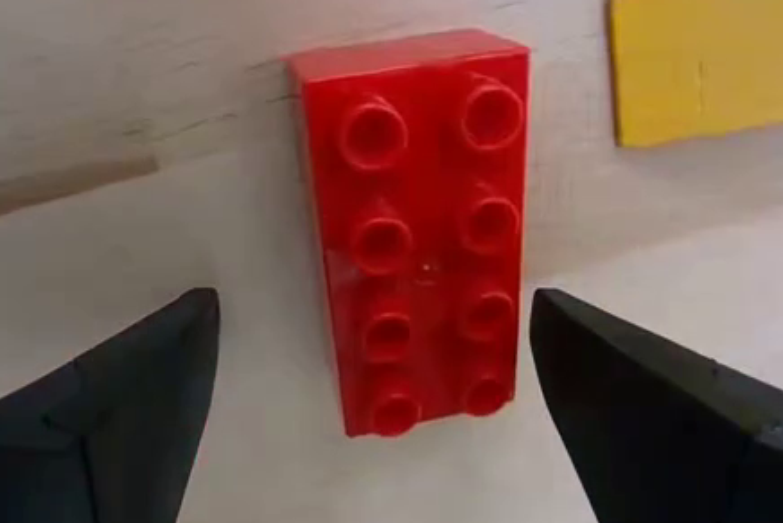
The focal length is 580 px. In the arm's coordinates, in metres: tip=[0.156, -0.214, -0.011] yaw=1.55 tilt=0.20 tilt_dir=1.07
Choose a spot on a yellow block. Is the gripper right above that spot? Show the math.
Yellow block: at (756, 29)
Going straight down, the gripper lands at: (380, 318)
Gap right in the picture ≈ 0.060 m
Gap up in the picture ≈ 0.051 m
Picture right, in the arm's axes = (cos(yaw), sin(yaw)) = (cos(1.55), sin(1.55)) = (0.021, 1.000)
Picture up, in the arm's axes = (-sin(yaw), cos(yaw)) = (-1.000, 0.021)
Move = gap right × picture right + gap up × picture up = 0.060 × (0.021, 1.000) + 0.051 × (-1.000, 0.021) = (-0.050, 0.061) m
Goal = tip + move = (0.156, -0.214) + (-0.050, 0.061) = (0.106, -0.153) m
Length of the move = √((-0.050)² + 0.061²) = 0.079 m
Lined up (within 0.02 m)? 0.079 ≥ 0.02, so no
